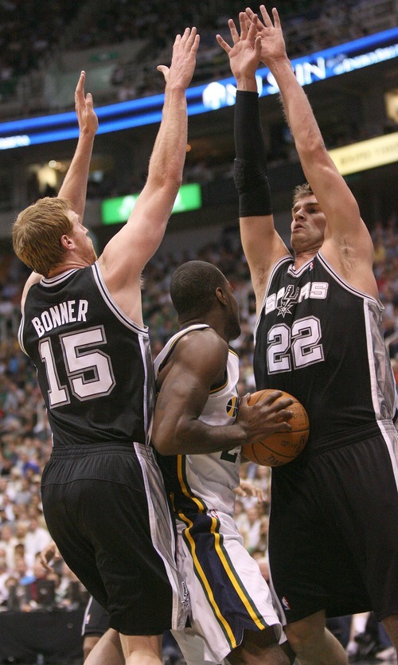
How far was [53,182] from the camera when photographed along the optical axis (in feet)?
89.0

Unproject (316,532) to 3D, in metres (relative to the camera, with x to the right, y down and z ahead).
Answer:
(0.60, 1.02, 4.09)

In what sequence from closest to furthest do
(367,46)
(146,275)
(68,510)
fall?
(68,510) < (367,46) < (146,275)

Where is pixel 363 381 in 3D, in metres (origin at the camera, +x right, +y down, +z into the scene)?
(0.83, 0.25, 4.05)

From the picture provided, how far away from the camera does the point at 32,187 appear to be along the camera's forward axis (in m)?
26.7

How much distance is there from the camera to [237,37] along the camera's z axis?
16.0 feet

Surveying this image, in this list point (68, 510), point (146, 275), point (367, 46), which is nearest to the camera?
point (68, 510)

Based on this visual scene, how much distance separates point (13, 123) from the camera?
2364 centimetres

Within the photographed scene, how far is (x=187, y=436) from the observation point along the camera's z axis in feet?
11.5

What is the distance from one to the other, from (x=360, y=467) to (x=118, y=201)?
1986cm

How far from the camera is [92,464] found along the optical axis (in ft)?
11.7

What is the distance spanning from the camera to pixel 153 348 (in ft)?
57.8

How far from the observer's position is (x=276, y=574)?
13.8ft

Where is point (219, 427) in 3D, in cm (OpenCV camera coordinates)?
(9, 44, 371)

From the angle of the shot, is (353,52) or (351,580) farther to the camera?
(353,52)

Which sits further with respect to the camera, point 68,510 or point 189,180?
point 189,180

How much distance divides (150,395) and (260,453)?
2.28 ft

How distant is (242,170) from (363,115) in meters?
18.4

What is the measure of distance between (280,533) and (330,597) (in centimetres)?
40

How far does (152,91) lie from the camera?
22.9m

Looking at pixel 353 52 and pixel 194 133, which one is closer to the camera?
pixel 353 52

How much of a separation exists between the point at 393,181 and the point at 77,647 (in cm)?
1638

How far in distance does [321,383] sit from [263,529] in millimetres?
5374
